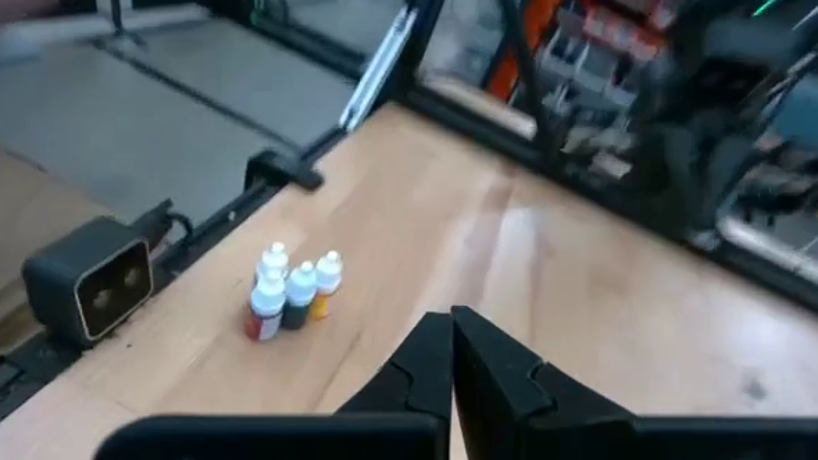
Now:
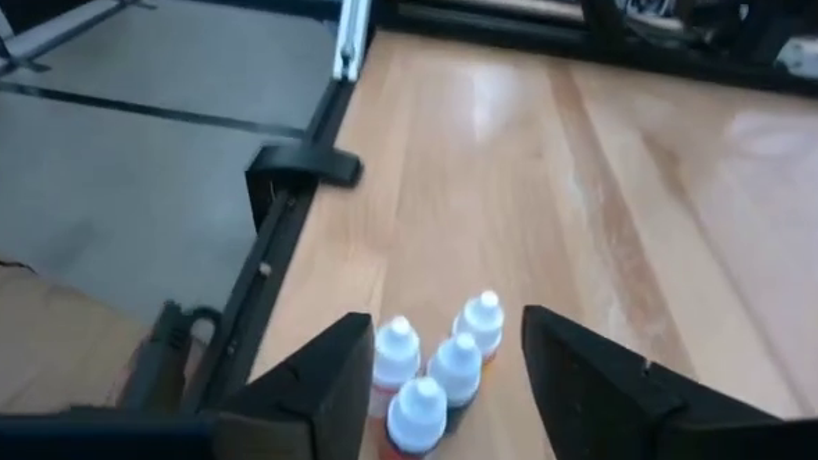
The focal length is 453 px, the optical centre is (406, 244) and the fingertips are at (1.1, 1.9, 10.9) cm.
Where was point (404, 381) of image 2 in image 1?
[270, 279]
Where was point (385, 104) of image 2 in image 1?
[362, 151]
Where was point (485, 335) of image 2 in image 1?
[323, 275]
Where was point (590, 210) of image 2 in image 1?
[461, 260]
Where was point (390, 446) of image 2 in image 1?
[249, 311]
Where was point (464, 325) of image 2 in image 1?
[317, 267]
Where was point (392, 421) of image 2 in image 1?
[253, 294]
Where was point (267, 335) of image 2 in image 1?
[213, 249]
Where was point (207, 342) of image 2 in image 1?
[178, 239]
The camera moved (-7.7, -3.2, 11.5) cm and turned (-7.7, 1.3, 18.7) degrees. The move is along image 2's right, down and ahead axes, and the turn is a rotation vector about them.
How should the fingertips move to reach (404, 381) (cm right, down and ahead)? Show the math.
Match in image 1: (270, 279)
Lens distortion: small
Corrected for the turn = (270, 279) rotated by (7.7, -1.3, -18.7) degrees = (269, 263)
Parallax in x = 269 − 404 = -135 px
Pixels from centre = 269 − 406 = -137 px
Depth = (focal length × move right − pixels from centre × move ahead) / parallax = (453 × (-7.7) − (-137) × 11.5) / (-135) = (-3488.1 − (-1575.5)) / (-135) = -1912.6 / (-135) = 14.2 cm
Right of the camera = (x − centre x) × depth / focal length = (404 − 406) × 14.2 / 453 = -0.1 cm
Down from the camera = (y − centre y) × depth / focal length = (381 − 244) × 14.2 / 453 = 4.3 cm
From the fingertips = (right, down, depth) − fingertips = (-0.1, 4.3, 14.2) − (1.1, 1.9, 10.9) = (-1.2, 2.4, 3.3) cm
Would closing now pinch that exact spot? no
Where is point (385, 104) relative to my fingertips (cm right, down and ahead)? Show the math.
Match in image 1: (362, 151)
Lens distortion: small
Corrected for the turn = (362, 151) rotated by (7.7, -1.3, -18.7) degrees = (311, 108)
Parallax in x = 311 − 385 = -74 px
Pixels from centre = 311 − 406 = -95 px
Depth = (focal length × move right − pixels from centre × move ahead) / parallax = (453 × (-7.7) − (-95) × 11.5) / (-74) = (-3488.1 − (-1092.5)) / (-74) = -2395.6 / (-74) = 32.4 cm
Right of the camera = (x − centre x) × depth / focal length = (385 − 406) × 32.4 / 453 = -1.5 cm
Down from the camera = (y − centre y) × depth / focal length = (104 − 244) × 32.4 / 453 = -10.0 cm
From the fingertips = (right, down, depth) − fingertips = (-1.5, -10.0, 32.4) − (1.1, 1.9, 10.9) = (-2.6, -11.9, 21.5) cm
Would closing now pinch that exact spot? no
